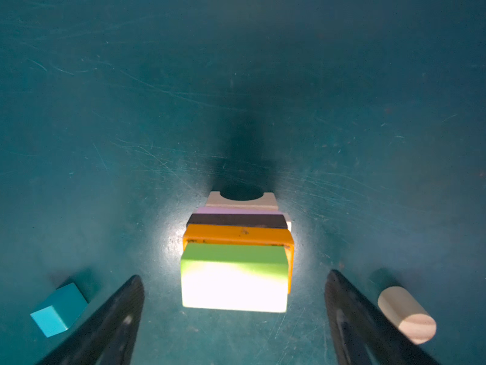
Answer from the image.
(1) Starting from the middle of the photo, should the arm slide right or left to avoid the teal cube at pixel column 59, row 311?
Solution: right
(2) With two side-by-side cameras at this spot, which would have the smaller pixel offset between views: the lime green brick at pixel column 231, row 276 or the smooth tan cylinder at pixel column 402, row 309?
Solution: the smooth tan cylinder
(3) Suppose you stand behind the camera facing the same way. Which shoulder, right or left, is the smooth tan cylinder at pixel column 402, row 309 farther from?
Solution: left
(4) Dragging the mouse pointer from the smooth tan cylinder at pixel column 402, row 309 to the lime green brick at pixel column 231, row 276 in this image, which way would it move, left or right?
Solution: left
(5) If the camera focused exactly on the lime green brick at pixel column 231, row 276, would the teal cube at pixel column 59, row 311 be blurred because it lies in front of the focus or behind the focus?
Solution: behind the focus
(6) If tape were laid horizontally from the left edge of the picture, which would it reach using less tape, the teal cube at pixel column 59, row 311 or the lime green brick at pixel column 231, row 276?
Solution: the teal cube
